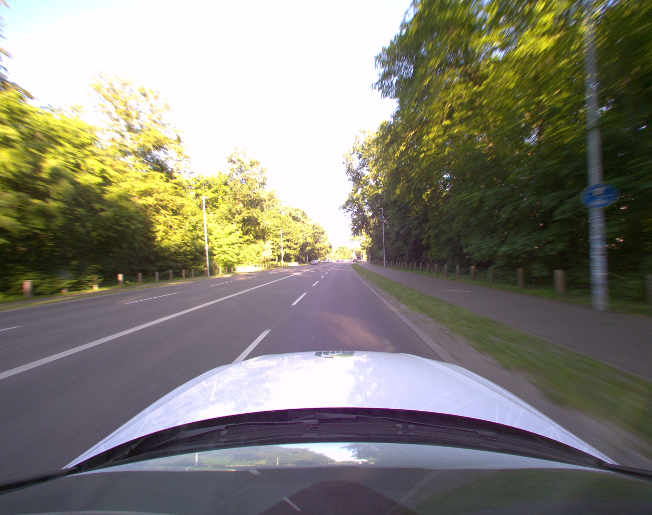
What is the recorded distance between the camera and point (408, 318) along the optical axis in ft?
20.8

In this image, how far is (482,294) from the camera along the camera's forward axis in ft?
29.9

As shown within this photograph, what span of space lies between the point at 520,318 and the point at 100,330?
954 cm

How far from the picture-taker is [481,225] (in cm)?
1163

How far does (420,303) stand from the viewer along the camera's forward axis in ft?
26.1

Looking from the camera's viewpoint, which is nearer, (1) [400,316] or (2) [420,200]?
(1) [400,316]

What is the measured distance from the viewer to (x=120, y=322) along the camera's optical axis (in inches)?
248

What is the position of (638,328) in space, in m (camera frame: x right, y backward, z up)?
(5.90, -4.52, -1.33)

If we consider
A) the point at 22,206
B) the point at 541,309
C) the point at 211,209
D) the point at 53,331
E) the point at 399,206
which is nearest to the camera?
the point at 53,331

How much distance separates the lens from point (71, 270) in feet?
46.7

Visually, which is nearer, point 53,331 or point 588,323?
point 588,323

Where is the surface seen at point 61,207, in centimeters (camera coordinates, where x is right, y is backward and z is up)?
(-1168, -1120, 220)

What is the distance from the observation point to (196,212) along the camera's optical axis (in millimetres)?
27998

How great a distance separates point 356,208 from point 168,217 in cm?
5281

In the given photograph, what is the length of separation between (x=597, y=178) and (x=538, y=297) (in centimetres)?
390

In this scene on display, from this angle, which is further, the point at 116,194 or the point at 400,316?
the point at 116,194

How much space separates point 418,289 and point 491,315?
545 centimetres

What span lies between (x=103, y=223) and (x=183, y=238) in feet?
30.2

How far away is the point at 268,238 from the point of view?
6143cm

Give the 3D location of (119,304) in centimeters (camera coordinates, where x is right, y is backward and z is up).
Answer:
(-749, -913, -168)

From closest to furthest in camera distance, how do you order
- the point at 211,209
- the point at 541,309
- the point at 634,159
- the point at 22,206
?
the point at 634,159, the point at 541,309, the point at 22,206, the point at 211,209

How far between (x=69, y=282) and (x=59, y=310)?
795cm

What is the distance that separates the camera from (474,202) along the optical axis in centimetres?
993
